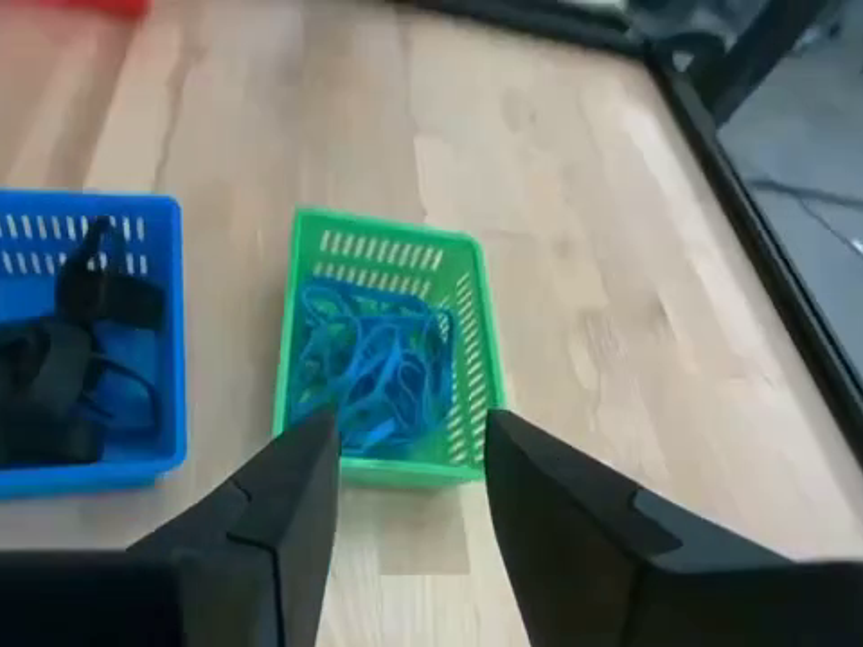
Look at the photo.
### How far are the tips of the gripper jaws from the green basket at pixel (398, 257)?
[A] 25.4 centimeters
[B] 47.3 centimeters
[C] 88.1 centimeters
A

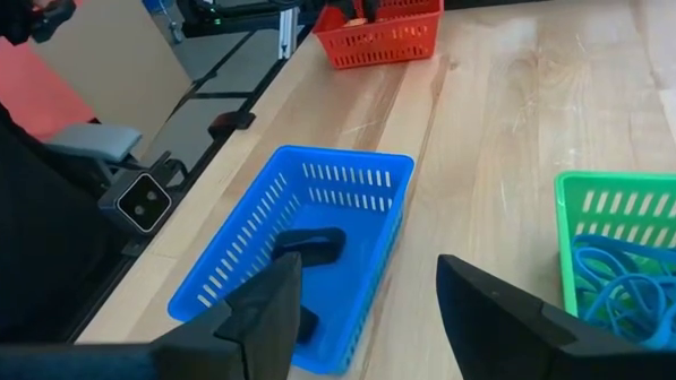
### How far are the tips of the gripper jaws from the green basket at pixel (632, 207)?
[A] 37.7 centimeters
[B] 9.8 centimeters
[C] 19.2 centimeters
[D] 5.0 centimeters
C

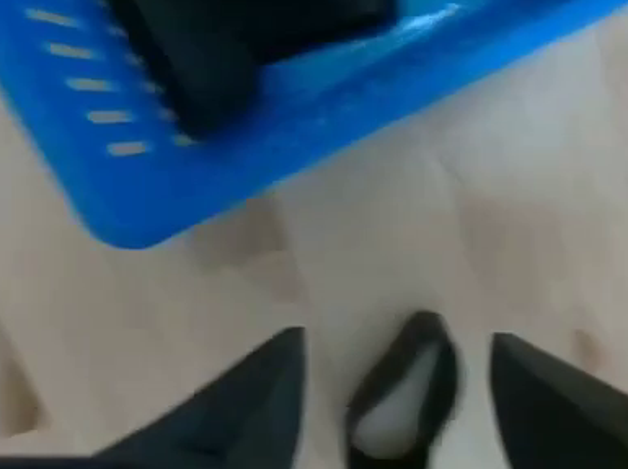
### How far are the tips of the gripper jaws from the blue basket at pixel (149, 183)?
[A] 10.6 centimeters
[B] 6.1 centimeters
B

